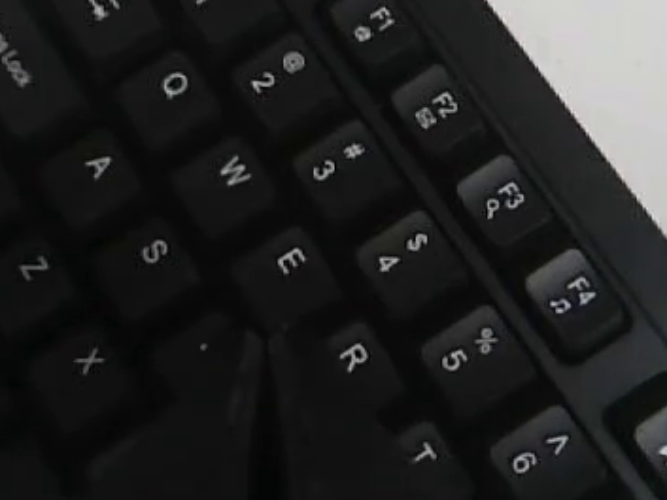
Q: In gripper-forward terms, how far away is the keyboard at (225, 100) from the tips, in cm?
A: 5.8 cm more.
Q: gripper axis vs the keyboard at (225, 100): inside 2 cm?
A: No
